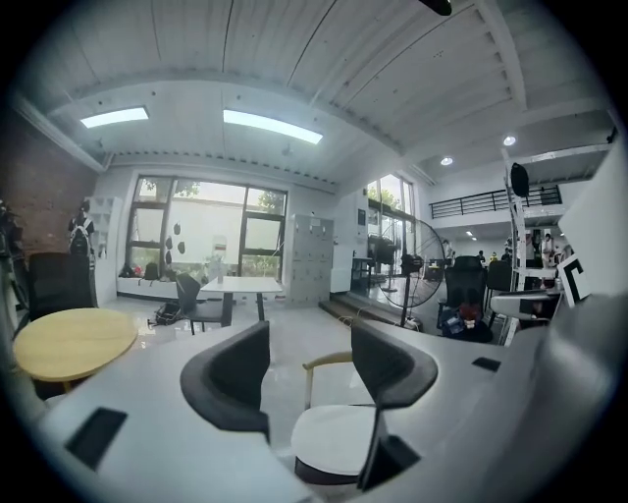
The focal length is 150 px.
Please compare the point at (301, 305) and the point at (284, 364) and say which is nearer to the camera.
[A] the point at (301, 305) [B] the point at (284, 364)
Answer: B
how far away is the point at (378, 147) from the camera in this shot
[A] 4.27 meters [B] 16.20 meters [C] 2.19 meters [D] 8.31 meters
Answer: C
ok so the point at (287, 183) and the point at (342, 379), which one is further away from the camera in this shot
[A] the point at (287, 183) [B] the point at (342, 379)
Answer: A
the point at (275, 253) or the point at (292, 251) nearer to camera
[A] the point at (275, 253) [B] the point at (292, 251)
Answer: B
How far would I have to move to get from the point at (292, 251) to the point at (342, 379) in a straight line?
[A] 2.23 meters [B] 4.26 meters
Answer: A
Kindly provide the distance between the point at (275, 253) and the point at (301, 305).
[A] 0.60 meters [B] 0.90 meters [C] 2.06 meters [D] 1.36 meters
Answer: D
